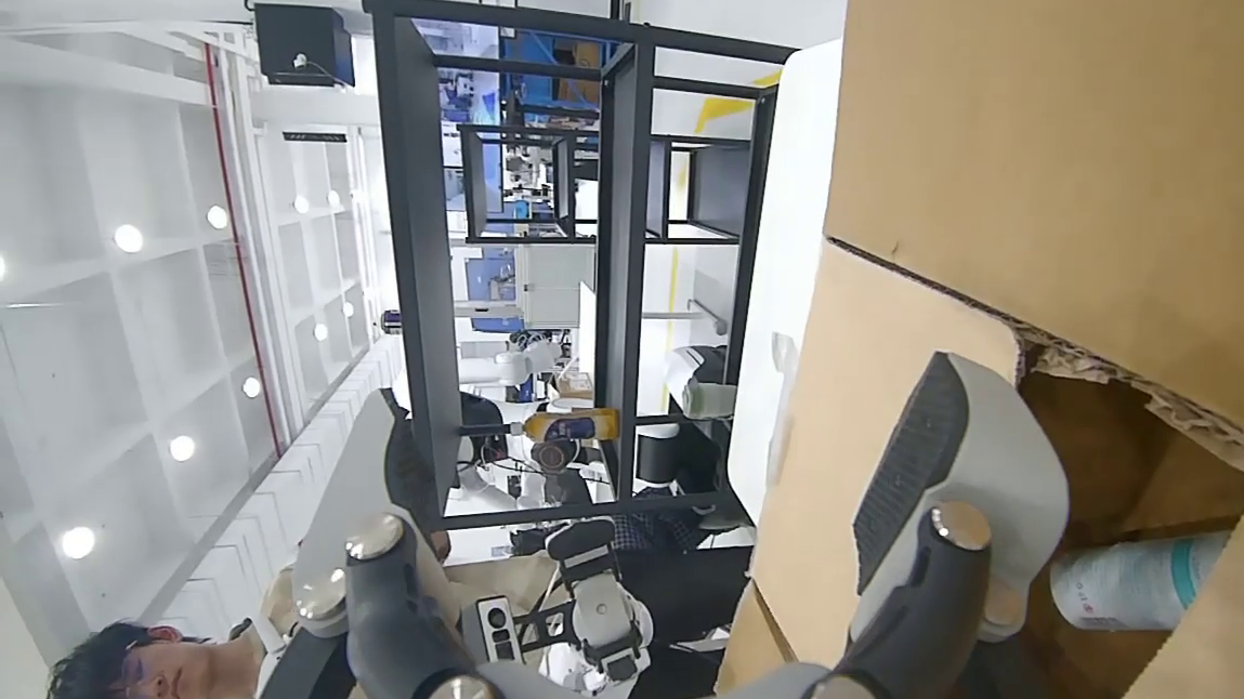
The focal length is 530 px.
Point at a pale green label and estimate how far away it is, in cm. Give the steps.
Pixel: (1137, 579)
Edges: (1139, 541), (1150, 630)
Apparent span = sqrt((1150 - 1139)**2 + (630 - 541)**2) = 90 px
Actual span ~ 3.8 cm
Depth = focal length * actual span / apparent span = 530 * 3.8 / 90 = 22.4 cm
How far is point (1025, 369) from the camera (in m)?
0.150
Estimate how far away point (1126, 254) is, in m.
0.120
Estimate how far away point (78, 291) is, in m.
3.801
